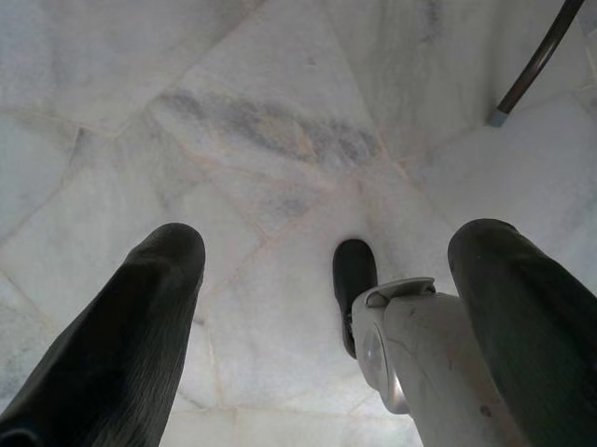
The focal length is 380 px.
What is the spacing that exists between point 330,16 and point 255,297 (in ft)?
1.533

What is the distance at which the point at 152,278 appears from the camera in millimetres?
74

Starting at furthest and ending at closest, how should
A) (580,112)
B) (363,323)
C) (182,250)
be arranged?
(580,112)
(363,323)
(182,250)

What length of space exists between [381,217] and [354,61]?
0.826 ft

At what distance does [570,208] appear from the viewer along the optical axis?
0.598 m

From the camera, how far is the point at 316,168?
1.992 ft

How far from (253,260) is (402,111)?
336 mm

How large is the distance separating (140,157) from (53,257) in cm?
22.2

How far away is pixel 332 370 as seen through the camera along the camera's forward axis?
0.607m

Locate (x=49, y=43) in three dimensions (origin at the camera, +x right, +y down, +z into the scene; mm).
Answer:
(-421, -299, 635)

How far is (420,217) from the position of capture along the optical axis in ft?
1.970

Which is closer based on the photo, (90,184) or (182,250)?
(182,250)

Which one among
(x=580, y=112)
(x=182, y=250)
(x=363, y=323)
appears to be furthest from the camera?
(x=580, y=112)

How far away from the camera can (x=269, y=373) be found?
24.06 inches

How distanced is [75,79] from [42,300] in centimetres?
37.3

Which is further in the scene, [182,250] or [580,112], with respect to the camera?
[580,112]

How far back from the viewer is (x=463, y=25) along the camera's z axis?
598 millimetres

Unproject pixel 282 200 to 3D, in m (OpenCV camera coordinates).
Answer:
(-0.031, -0.034, 0.609)

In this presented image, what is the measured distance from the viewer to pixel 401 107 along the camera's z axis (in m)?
0.602

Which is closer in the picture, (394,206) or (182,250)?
(182,250)

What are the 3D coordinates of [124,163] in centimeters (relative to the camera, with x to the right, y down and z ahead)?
(-29.1, -9.7, 62.5)

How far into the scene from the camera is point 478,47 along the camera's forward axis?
0.597 m

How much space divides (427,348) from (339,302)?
395 millimetres
